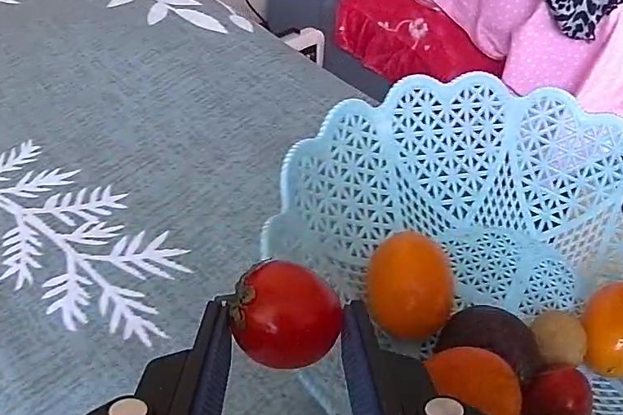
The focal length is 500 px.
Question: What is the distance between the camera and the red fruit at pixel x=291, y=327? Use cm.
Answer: 11.2 centimeters

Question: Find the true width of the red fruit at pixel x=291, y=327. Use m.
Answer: 0.028 meters

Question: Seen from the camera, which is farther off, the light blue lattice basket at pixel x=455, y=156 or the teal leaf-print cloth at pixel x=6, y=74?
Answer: the teal leaf-print cloth

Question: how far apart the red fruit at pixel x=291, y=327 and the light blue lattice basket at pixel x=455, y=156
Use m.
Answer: 0.169 meters

